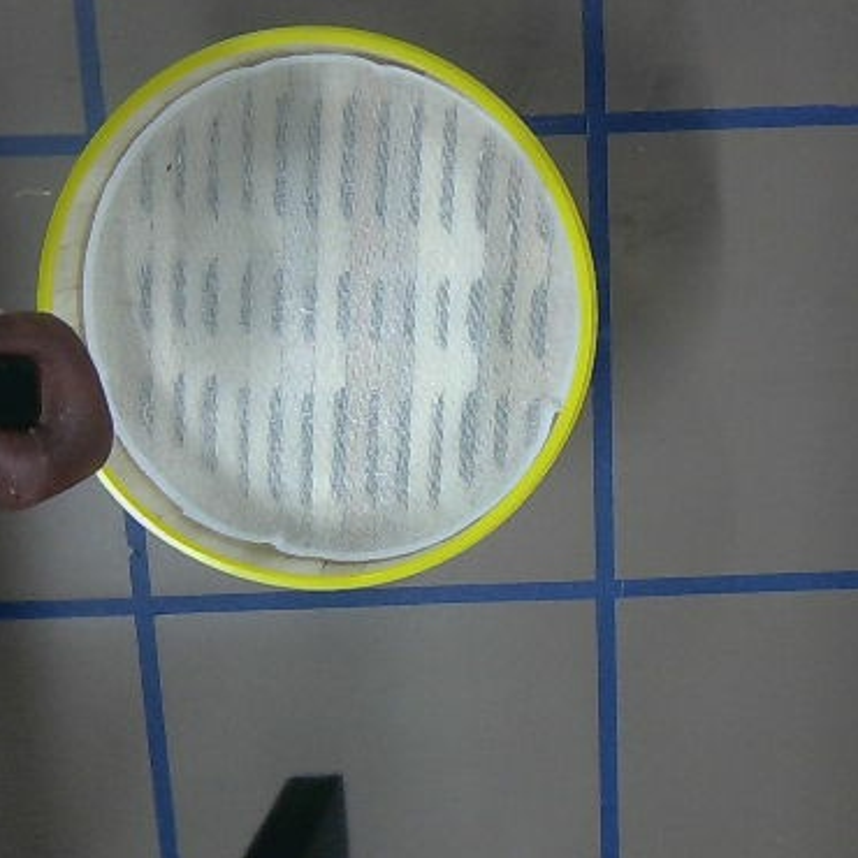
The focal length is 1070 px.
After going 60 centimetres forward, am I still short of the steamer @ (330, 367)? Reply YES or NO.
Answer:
NO
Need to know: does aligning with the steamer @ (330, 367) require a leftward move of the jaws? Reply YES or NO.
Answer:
YES
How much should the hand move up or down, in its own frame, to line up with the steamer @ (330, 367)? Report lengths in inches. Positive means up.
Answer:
+1.8
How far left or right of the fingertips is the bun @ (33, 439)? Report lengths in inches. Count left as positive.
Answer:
+7.6
